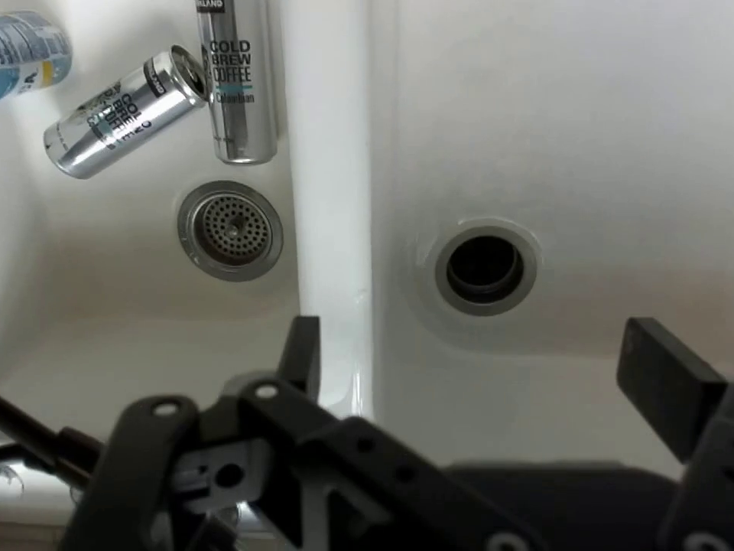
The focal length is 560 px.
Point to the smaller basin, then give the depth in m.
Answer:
[113, 253], 0.613 m

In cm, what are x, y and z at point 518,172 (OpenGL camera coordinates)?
(16.1, 11.0, -60.2)

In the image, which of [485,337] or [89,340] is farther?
[485,337]

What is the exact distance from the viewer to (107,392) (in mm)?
544

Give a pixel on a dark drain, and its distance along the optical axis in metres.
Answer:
(485, 268), 0.665 metres

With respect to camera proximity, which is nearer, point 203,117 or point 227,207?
point 203,117

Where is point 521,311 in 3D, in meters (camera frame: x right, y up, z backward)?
(0.185, -0.044, -0.673)

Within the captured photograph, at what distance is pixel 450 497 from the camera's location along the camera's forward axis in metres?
0.078

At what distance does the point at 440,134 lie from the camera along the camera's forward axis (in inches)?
22.96

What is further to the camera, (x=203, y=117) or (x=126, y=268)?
(x=126, y=268)

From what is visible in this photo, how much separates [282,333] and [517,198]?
29.9 cm

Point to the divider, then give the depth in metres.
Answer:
(334, 190), 0.363 metres

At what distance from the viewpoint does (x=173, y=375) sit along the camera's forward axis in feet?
1.906

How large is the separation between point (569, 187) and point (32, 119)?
1.800ft

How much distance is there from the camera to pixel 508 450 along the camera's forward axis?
574 mm

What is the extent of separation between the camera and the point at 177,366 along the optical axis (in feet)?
1.945

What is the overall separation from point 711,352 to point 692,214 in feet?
0.592

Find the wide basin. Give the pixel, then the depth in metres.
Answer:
(581,154), 0.587 metres

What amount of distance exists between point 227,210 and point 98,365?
0.685ft

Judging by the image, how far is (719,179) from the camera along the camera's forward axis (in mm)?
587

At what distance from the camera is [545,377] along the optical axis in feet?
2.193
